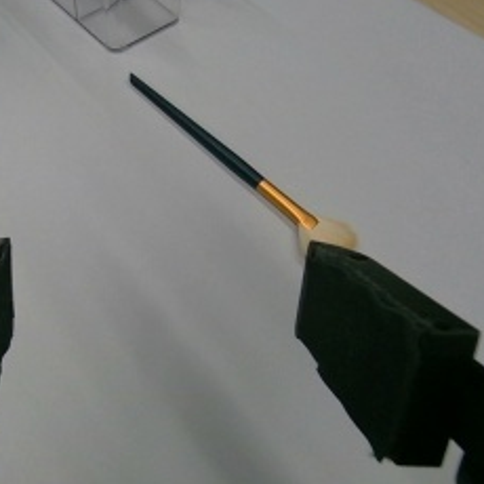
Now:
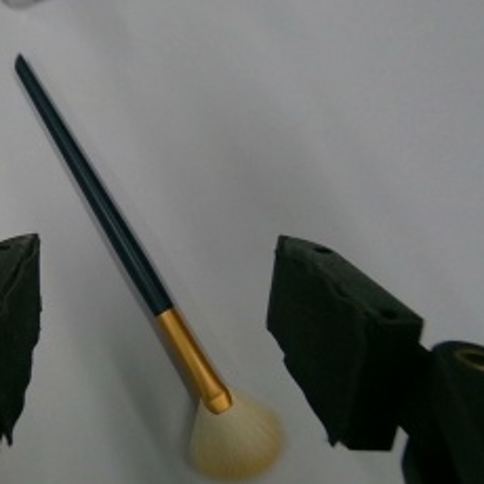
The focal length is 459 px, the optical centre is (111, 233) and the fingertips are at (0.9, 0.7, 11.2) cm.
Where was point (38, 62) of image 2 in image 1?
[144, 78]
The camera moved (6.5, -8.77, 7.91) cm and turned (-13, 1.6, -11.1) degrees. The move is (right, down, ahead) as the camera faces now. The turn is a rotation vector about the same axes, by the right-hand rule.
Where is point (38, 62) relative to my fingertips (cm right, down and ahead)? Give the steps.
Same point in image 1: (144, 78)
Lens distortion: small
Without the rotation = (144, 78) rotated by (13, -1.6, 11.1) degrees = (177, -39)
Disparity in x = 177 − 38 = 139 px
Pixels from centre = 177 − 111 = 66 px
Depth = (focal length × move right − pixels from centre × move ahead) / disparity = (459 × 6.5 − 66 × 7.91) / 139 = (2983.5 − 522.06) / 139 = 2461.44 / 139 = 17.7 cm
Right of the camera = (x − centre x) × depth / focal length = (38 − 111) × 17.7 / 459 = -2.8 cm
Down from the camera = (y − centre y) × depth / focal length = (62 − 233) × 17.7 / 459 = -6.6 cm
From the fingertips = (right, down, depth) − fingertips = (-2.8, -6.6, 17.7) − (0.9, 0.7, 11.2) = (-3.7, -7.3, 6.5) cm
Would closing now pinch that exact spot? no
